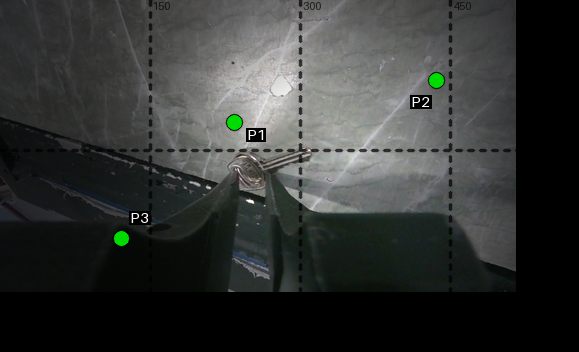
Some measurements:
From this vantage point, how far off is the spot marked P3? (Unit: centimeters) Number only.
3.2
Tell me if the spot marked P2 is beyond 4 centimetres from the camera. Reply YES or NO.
YES
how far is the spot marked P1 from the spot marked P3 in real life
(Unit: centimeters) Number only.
11.4
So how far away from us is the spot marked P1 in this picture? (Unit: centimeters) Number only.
14.4
